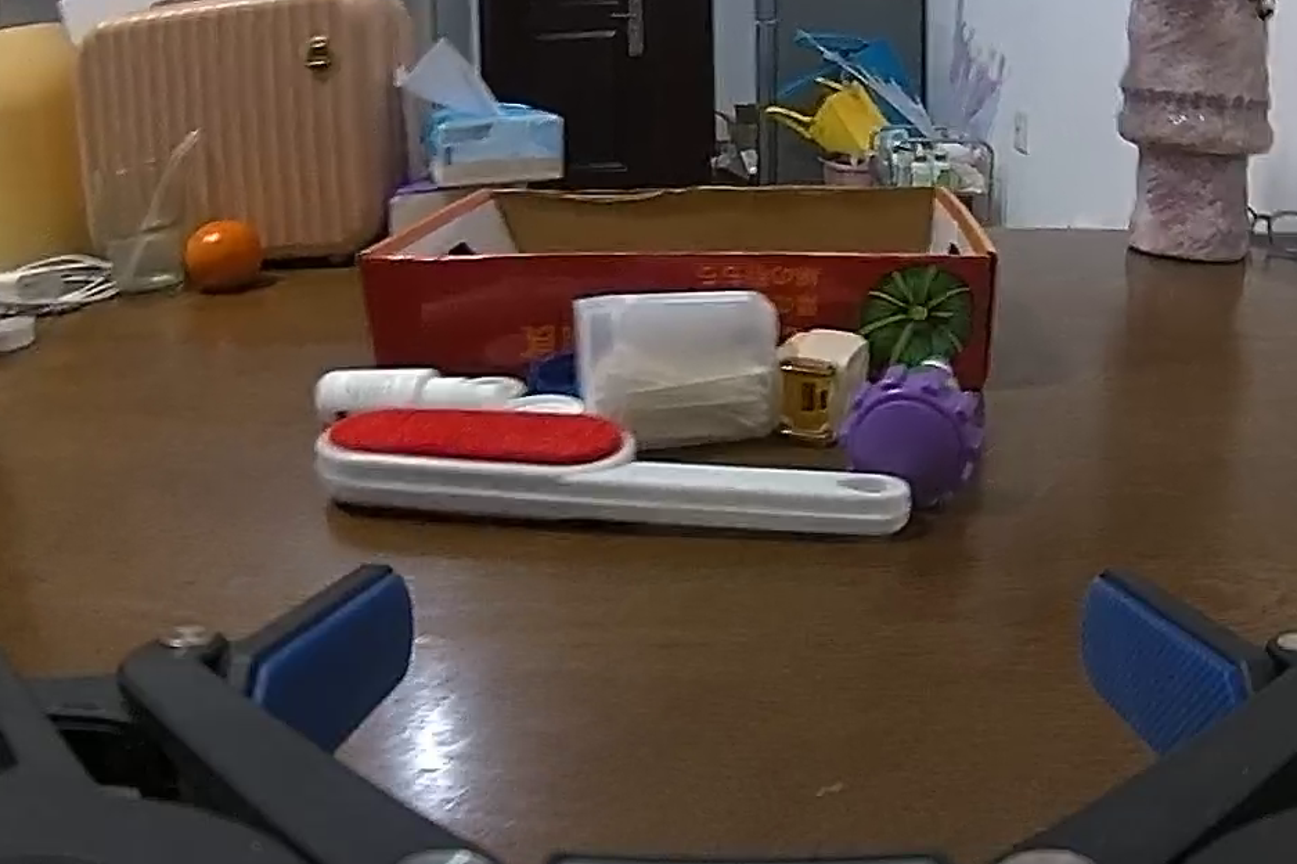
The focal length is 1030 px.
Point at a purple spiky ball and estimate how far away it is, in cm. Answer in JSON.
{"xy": [915, 427], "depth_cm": 37.3}
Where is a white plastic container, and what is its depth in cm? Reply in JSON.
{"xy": [680, 367], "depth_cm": 43.1}
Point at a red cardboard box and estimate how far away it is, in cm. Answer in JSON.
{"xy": [526, 288], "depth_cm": 51.0}
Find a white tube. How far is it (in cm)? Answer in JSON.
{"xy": [417, 389], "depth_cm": 44.2}
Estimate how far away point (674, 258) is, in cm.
50.3
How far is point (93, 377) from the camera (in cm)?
54.1
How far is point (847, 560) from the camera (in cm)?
35.0
